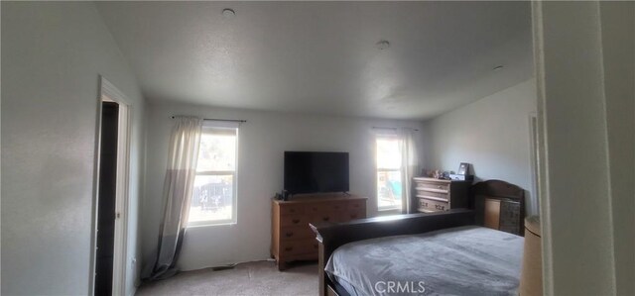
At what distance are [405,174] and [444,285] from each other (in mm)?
3300

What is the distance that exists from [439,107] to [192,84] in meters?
3.48

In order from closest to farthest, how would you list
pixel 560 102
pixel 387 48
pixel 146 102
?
pixel 560 102 < pixel 387 48 < pixel 146 102

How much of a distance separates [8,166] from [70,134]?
1.54 feet

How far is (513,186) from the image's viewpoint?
3398 millimetres

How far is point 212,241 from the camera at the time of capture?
337 centimetres

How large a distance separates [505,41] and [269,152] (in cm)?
291

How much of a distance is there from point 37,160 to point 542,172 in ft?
5.40

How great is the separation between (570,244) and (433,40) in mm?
2148

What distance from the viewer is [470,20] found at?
6.28 ft

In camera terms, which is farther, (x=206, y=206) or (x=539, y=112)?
(x=206, y=206)

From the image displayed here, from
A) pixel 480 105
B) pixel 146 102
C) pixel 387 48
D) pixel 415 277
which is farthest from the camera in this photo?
pixel 480 105

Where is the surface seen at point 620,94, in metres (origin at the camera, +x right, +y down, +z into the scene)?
(0.32, -0.06, 0.27)

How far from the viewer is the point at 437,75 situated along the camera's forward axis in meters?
2.85

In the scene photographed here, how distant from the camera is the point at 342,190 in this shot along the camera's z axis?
396 centimetres

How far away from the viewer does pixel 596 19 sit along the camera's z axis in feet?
0.96

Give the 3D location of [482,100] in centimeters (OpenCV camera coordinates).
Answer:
(243, -70, 385)

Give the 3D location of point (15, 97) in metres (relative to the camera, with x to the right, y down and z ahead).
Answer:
(-1.11, -0.19, 0.96)

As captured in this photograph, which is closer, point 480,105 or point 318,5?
point 318,5

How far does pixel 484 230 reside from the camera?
232 centimetres

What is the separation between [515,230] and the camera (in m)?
3.26

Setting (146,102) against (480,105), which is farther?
(480,105)

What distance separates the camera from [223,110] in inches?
138
